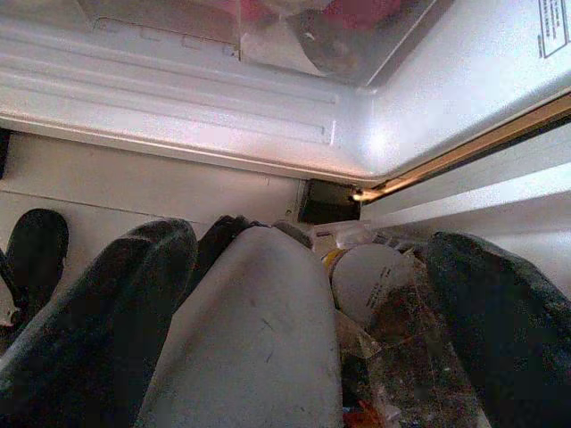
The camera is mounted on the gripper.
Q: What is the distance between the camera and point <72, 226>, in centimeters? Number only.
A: 53.9
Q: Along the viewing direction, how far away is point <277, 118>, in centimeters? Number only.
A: 36.2
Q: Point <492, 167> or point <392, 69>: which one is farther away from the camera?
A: point <392, 69>
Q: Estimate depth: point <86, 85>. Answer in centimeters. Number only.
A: 33.7
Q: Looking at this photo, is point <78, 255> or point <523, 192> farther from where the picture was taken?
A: point <78, 255>
